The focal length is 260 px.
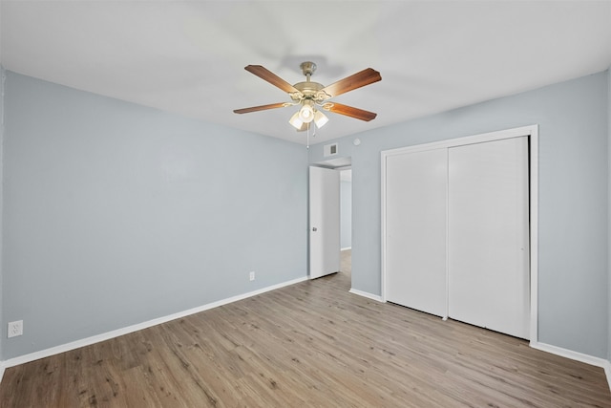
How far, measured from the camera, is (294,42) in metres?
1.78

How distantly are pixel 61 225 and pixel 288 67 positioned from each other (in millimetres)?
2548

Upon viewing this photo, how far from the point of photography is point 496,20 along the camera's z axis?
1.59 metres

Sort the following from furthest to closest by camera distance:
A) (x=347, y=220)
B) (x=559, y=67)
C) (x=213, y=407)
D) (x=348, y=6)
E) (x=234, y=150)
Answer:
1. (x=347, y=220)
2. (x=234, y=150)
3. (x=559, y=67)
4. (x=213, y=407)
5. (x=348, y=6)

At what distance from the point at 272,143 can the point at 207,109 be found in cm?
135

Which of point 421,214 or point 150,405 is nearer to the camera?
point 150,405

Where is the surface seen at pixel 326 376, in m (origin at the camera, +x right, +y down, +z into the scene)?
(0.18, 1.41, 2.11)

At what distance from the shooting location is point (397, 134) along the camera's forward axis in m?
3.58

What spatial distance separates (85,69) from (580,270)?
15.2 feet

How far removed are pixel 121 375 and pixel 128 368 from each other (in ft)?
0.33

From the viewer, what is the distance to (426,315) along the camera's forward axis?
10.7 feet

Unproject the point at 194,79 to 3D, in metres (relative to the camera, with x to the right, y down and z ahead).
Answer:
(-1.00, -1.12, 2.33)

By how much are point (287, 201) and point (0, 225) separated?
3215 mm

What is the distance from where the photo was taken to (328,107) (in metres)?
2.10

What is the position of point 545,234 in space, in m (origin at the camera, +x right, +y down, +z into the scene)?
(2.31, 0.29, 2.48)

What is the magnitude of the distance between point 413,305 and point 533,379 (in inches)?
56.3

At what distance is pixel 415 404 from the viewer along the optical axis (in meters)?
1.82

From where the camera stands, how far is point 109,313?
269 centimetres

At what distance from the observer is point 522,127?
2.59 metres

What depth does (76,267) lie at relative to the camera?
8.21 ft

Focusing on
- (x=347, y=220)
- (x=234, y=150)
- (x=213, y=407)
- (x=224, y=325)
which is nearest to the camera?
(x=213, y=407)

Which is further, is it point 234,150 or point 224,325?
point 234,150

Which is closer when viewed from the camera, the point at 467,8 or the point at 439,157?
the point at 467,8
